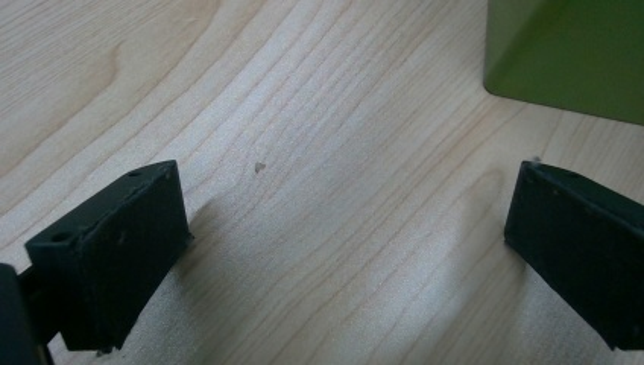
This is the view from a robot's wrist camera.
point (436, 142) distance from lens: 120mm.
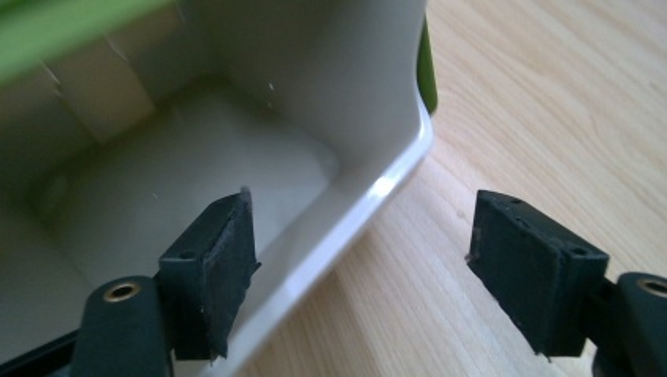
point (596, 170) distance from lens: 195mm.
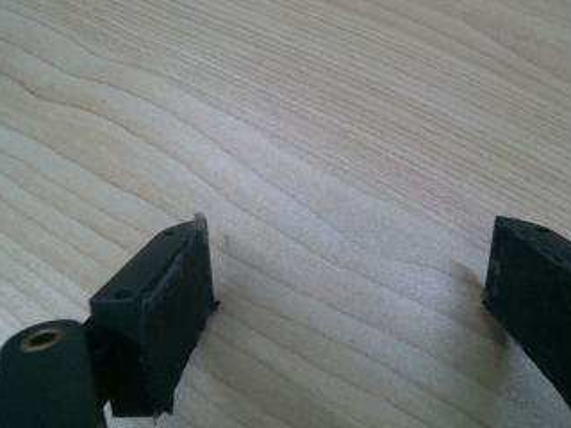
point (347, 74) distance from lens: 150mm.
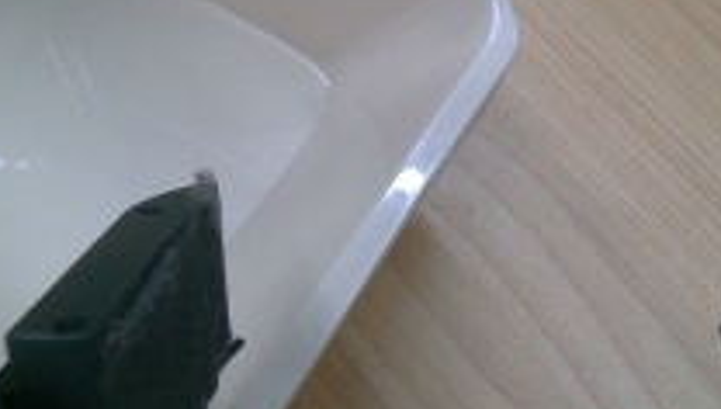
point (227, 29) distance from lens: 207mm.
